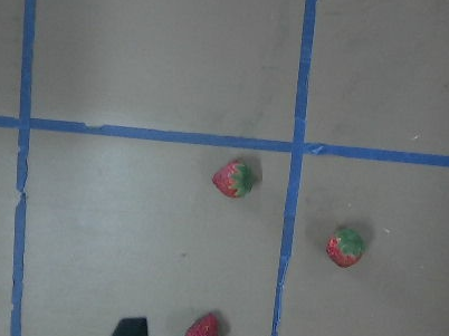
Only counting the approach direction, the strawberry @ (345, 245) is forward of the fingertip plane by 276 mm.
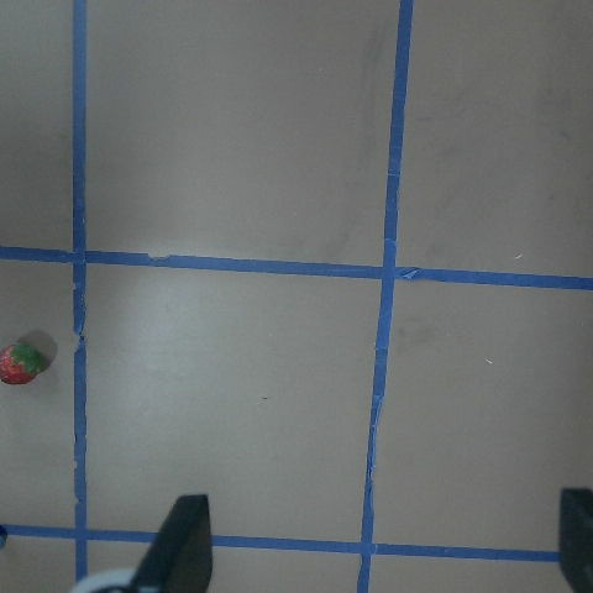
Only counting the approach direction, the strawberry is forward of the fingertip plane by 272 mm.
